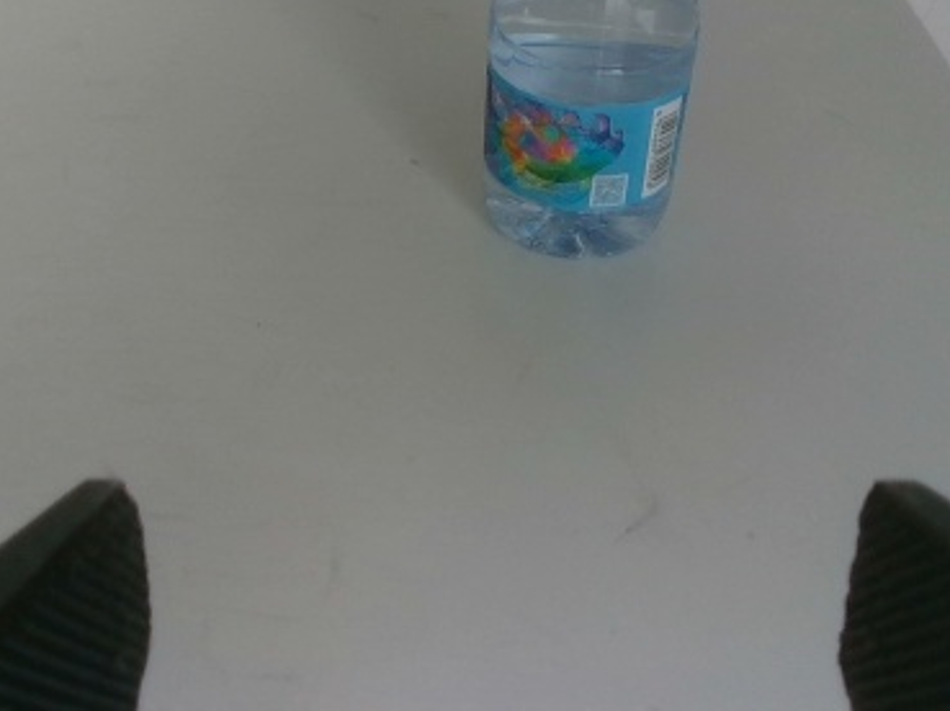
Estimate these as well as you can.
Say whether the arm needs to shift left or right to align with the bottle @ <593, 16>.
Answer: right
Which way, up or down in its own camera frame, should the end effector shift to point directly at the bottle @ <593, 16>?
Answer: up
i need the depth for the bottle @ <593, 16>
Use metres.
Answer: 0.342
